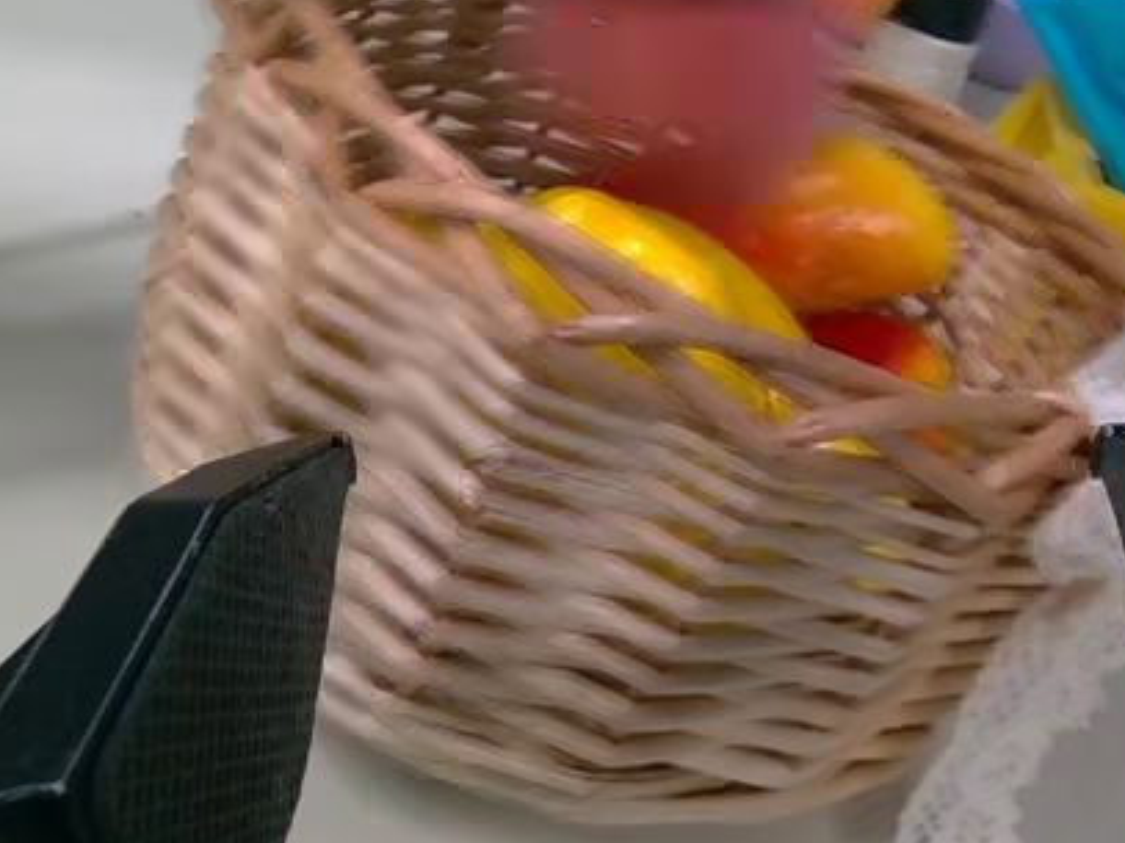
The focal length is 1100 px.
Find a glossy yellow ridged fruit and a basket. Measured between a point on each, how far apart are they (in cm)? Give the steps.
Glossy yellow ridged fruit: pixel (656, 244), depth ≈ 22.7 cm
Basket: pixel (631, 598), depth ≈ 16.4 cm
Offset across the image ≈ 6.4 cm
Depth offset = 22.7 − 16.4 = 6.3 cm
Straight-line distance = √(offset across the image² + depth offset²) = √(6.4² + 6.3²) = 9.0 cm
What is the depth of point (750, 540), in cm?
15.6
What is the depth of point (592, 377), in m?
0.146
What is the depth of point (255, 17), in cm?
18.2
